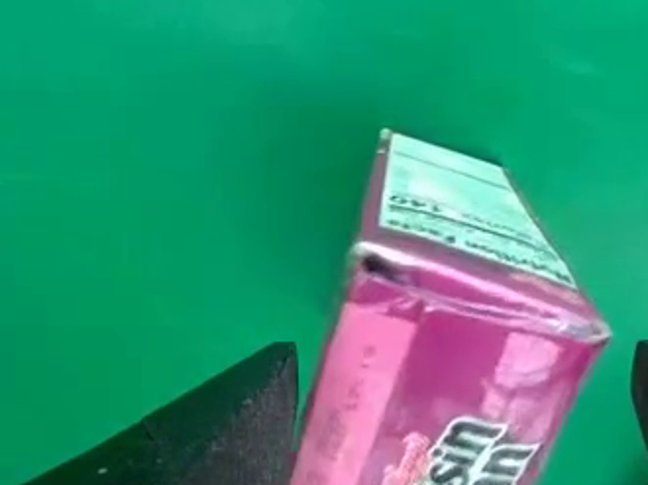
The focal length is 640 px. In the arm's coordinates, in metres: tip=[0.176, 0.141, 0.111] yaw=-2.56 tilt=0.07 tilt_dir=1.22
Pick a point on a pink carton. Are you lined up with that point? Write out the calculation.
Pink carton: at (470, 332)
Where the gripper would land: (480, 377)
Offset right in the picture ~ -0.003 m
Offset up in the picture ~ 0.012 m
Picture right, in the arm's axes = (cos(yaw), sin(yaw)) = (cos(-2.56), sin(-2.56)) = (-0.836, -0.549)
Picture up, in the arm's axes = (-sin(yaw), cos(yaw)) = (0.549, -0.836)
Move = offset right * picture right + offset up * picture up = -0.003 * (-0.836, -0.549) + 0.012 * (0.549, -0.836) = (0.009, -0.008) m
New position = tip + move = (0.176, 0.141) + (0.009, -0.008) = (0.185, 0.133) m
Length of the move = sqrt(0.009**2 + (-0.008)**2) = 0.012 m
Lined up (within 0.02 m)? 0.012 < 0.02, so yes
